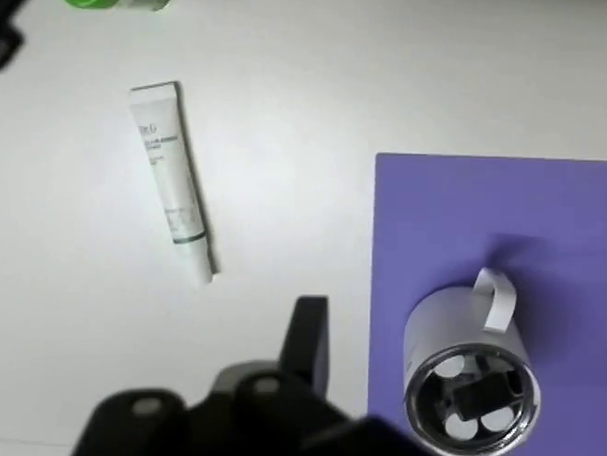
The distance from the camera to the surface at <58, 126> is 50 cm.
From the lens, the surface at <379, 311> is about 50 cm away.
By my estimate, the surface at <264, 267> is 51 cm from the camera.
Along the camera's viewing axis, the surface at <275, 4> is 45 cm out.
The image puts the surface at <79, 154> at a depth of 50 cm.
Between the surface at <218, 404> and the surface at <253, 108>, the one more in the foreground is the surface at <218, 404>.
